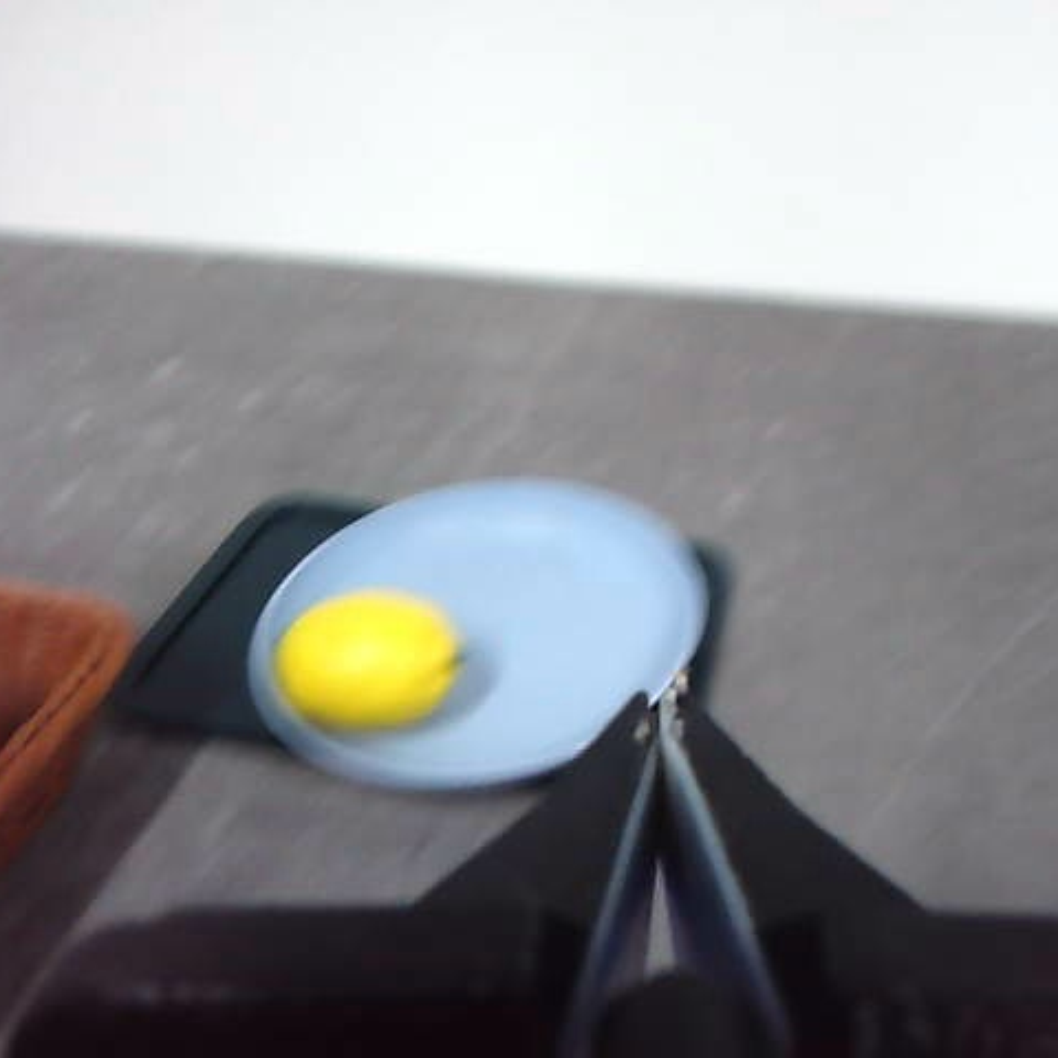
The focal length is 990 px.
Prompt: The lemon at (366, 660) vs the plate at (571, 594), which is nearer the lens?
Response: lemon

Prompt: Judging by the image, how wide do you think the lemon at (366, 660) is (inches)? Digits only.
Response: 2.8

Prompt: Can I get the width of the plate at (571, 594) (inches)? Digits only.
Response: 8.0

